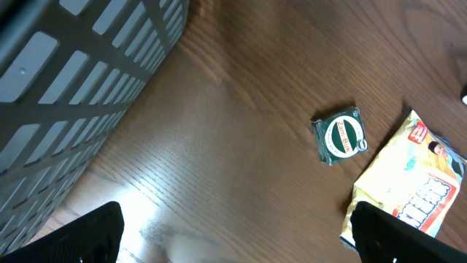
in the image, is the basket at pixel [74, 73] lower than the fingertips No.
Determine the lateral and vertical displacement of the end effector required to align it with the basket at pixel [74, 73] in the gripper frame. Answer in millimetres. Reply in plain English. The gripper should go 78 mm to the left and 47 mm up.
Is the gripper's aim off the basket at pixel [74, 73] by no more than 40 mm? No
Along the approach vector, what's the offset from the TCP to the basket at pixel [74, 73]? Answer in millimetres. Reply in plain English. 44 mm or so.
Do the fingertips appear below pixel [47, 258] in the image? No.
